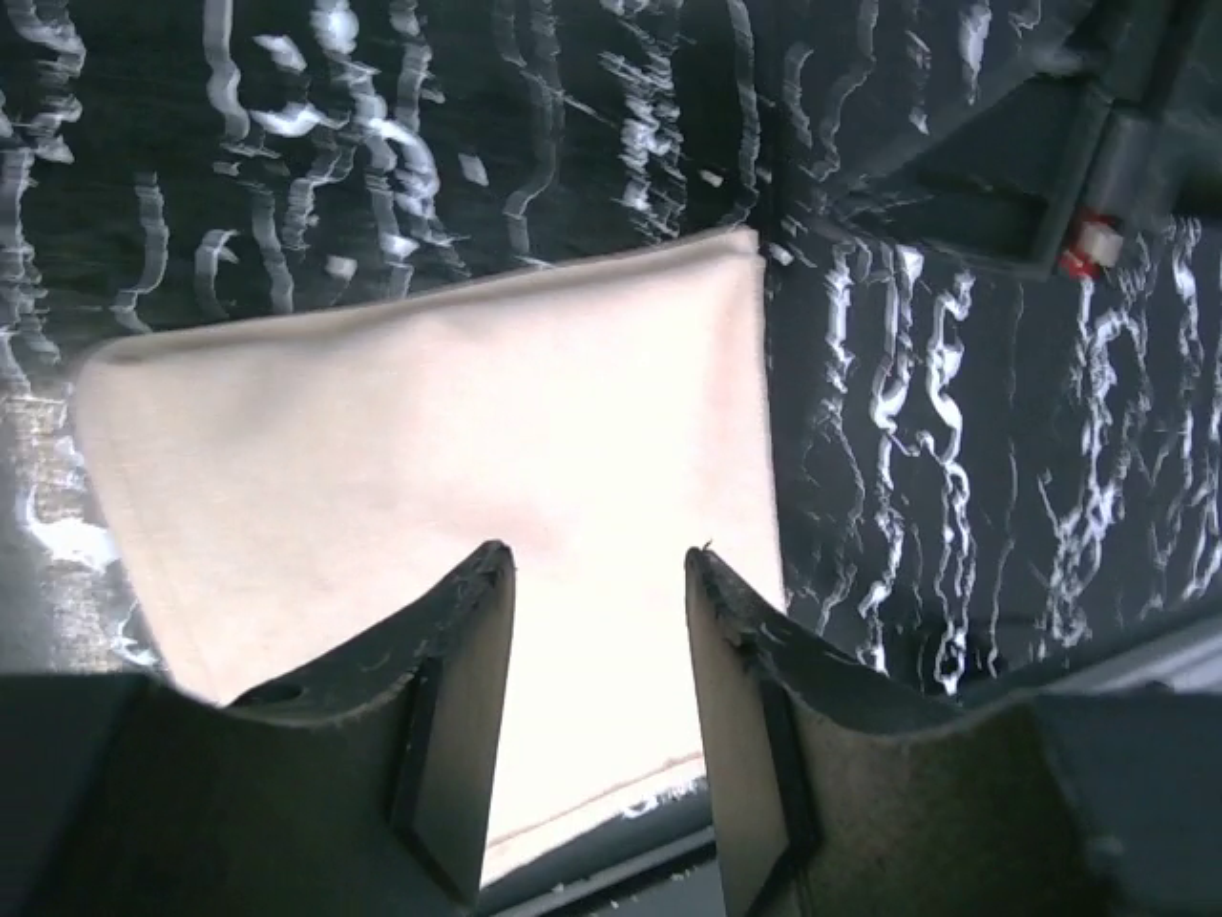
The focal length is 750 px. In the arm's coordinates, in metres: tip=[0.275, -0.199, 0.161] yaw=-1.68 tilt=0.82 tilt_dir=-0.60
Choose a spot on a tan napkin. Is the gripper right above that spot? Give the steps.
Tan napkin: at (294, 469)
Where the gripper would land: (428, 456)
Gap right in the image: about -0.047 m
Gap up in the image: about -0.002 m
Image right, in the arm's axes = (cos(yaw), sin(yaw)) = (cos(-1.68), sin(-1.68)) = (-0.109, -0.994)
Image up, in the arm's axes = (-sin(yaw), cos(yaw)) = (0.994, -0.109)
Move = gap right * image right + gap up * image up = -0.047 * (-0.109, -0.994) + (-0.002) * (0.994, -0.109) = (0.003, 0.047) m
Target = tip + move = (0.275, -0.199) + (0.003, 0.047) = (0.278, -0.152) m
Length of the move = sqrt(0.003^2 + 0.047^2) = 0.047 m
Lined up (within 0.02 m)? 0.047 >= 0.02, so no
